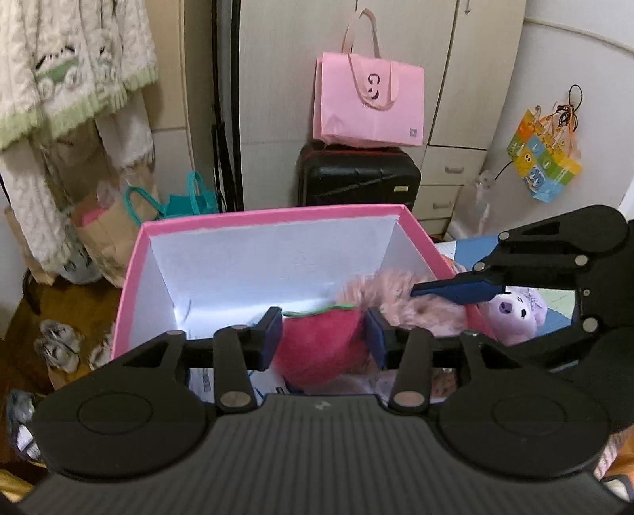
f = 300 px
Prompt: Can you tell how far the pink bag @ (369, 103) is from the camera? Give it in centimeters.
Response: Approx. 74.6 centimeters

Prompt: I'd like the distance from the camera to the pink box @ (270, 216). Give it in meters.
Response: Approx. 0.207 meters

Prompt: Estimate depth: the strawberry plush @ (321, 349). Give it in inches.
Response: Approx. 5.3 inches

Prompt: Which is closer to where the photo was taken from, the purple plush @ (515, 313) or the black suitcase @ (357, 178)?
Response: The purple plush

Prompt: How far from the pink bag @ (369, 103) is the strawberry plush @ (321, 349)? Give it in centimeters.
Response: Approx. 76.4 centimeters

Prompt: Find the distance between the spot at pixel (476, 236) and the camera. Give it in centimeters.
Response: Approx. 118.6 centimeters

